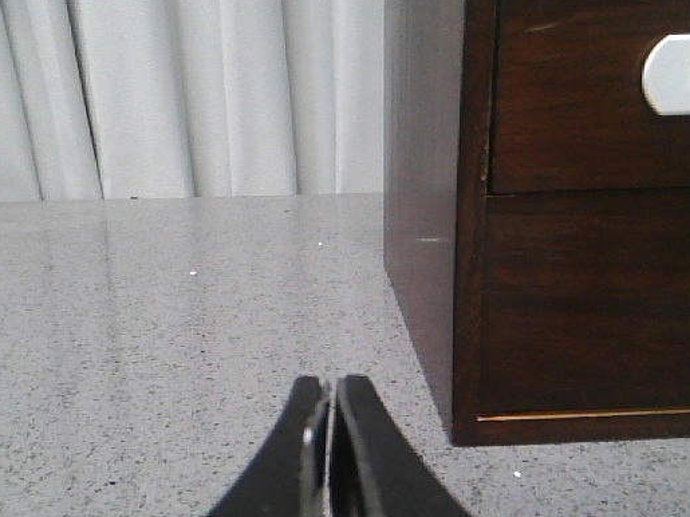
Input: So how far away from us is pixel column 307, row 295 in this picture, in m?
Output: 0.484 metres
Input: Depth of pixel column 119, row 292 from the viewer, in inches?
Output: 19.6 inches
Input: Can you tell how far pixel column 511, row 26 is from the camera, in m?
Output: 0.250 metres
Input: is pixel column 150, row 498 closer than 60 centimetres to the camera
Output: yep
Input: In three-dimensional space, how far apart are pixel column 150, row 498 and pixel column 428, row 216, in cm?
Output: 18.2 centimetres
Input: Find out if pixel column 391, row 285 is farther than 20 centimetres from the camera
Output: yep
